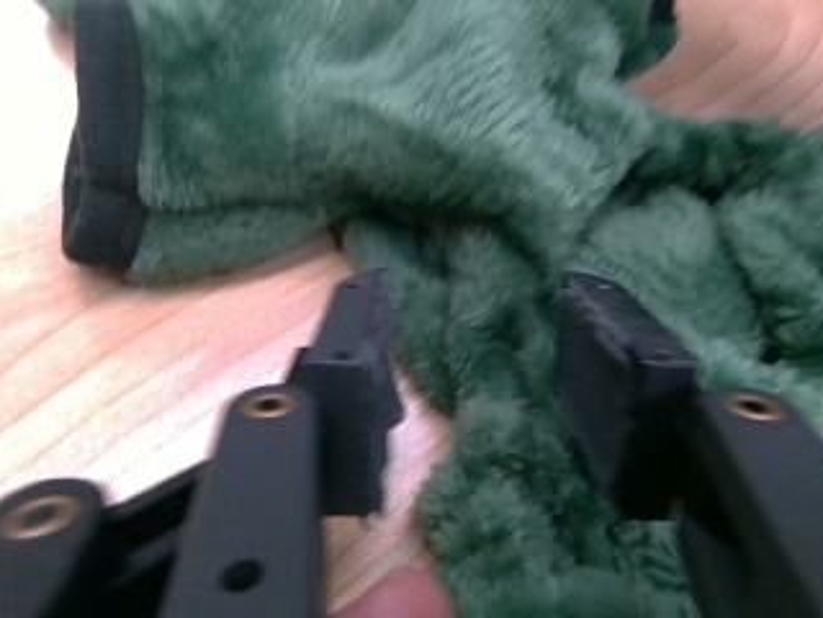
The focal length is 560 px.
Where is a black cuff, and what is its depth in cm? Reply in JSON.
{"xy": [104, 140], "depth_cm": 10.8}
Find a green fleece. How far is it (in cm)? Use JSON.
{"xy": [489, 323], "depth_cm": 10.3}
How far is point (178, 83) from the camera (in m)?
0.11
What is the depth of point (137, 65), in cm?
10.7
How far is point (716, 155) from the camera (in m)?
0.14
